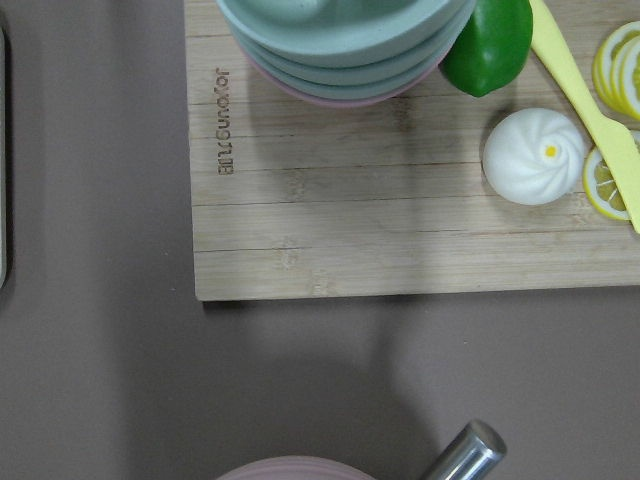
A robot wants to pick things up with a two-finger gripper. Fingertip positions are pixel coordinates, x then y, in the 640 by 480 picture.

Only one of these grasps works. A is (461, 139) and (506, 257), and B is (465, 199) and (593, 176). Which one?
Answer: B

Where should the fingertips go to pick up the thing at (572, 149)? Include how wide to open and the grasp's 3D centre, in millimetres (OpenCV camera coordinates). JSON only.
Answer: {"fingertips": [[503, 100], [544, 219]], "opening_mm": 82, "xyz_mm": [132, -51, 300]}

